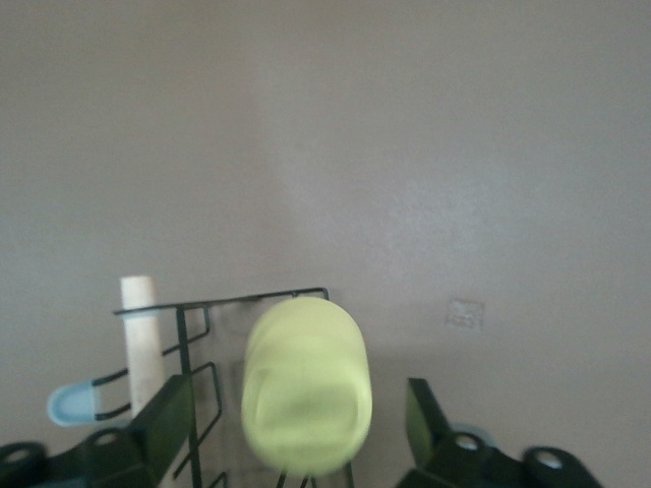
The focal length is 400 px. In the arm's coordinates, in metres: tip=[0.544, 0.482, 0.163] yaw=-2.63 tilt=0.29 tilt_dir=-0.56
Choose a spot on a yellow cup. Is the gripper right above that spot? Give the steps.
Yellow cup: at (306, 386)
Spot straight below the gripper: (302, 388)
Offset right in the image ≈ 0.002 m
Offset up in the image ≈ 0.001 m
Image right, in the arm's axes = (cos(yaw), sin(yaw)) = (cos(-2.63), sin(-2.63)) = (-0.872, -0.490)
Image up, in the arm's axes = (-sin(yaw), cos(yaw)) = (0.490, -0.872)
Move = offset right × image right + offset up × image up = 0.002 × (-0.872, -0.490) + 0.001 × (0.490, -0.872) = (-0.001, -0.002) m
New position = tip + move = (0.544, 0.482) + (-0.001, -0.002) = (0.543, 0.480) m
Distance to move = √((-0.001)² + (-0.002)²) = 0.002 m
Lined up (within 0.02 m)? 0.002 < 0.02, so yes
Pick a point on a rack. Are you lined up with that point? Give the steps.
Rack: at (194, 337)
Spot straight below the gripper: (302, 388)
Offset right in the image ≈ -0.130 m
Offset up in the image ≈ 0.006 m
Image right, in the arm's axes = (cos(yaw), sin(yaw)) = (cos(-2.63), sin(-2.63)) = (-0.872, -0.490)
Image up, in the arm's axes = (-sin(yaw), cos(yaw)) = (0.490, -0.872)
Move = offset right × image right + offset up × image up = -0.130 × (-0.872, -0.490) + 0.006 × (0.490, -0.872) = (0.116, 0.058) m
New position = tip + move = (0.544, 0.482) + (0.116, 0.058) = (0.660, 0.540) m
Distance to move = √(0.116² + 0.058²) = 0.130 m
Lined up (within 0.02 m)? 0.130 ≥ 0.02, so no
